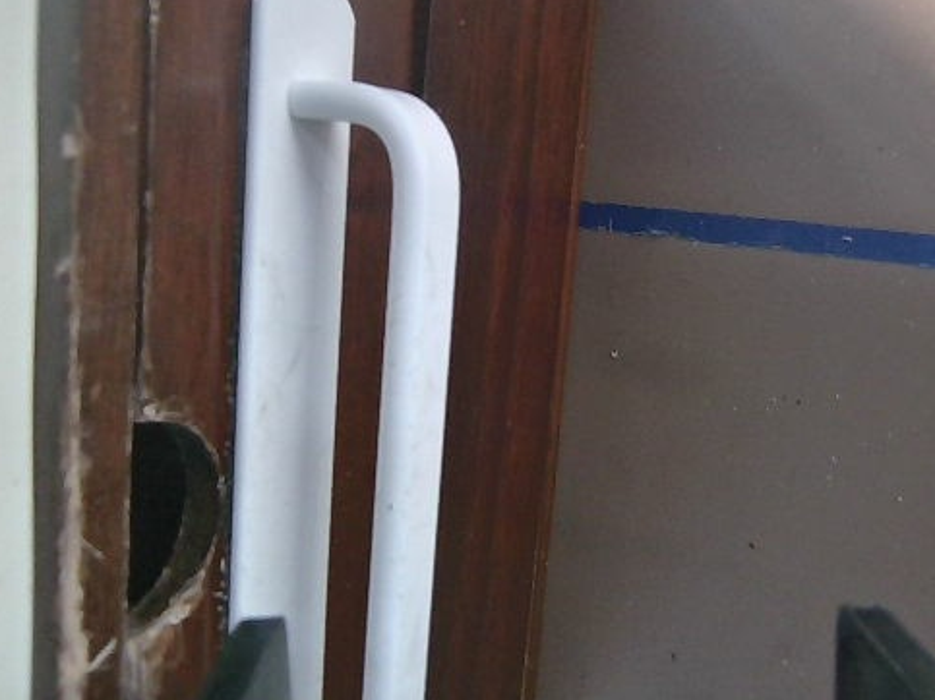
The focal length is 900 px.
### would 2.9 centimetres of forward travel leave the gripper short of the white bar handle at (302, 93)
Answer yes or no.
No.

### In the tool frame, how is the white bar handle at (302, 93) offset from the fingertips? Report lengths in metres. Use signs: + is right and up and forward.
-0.046, 0.096, 0.014

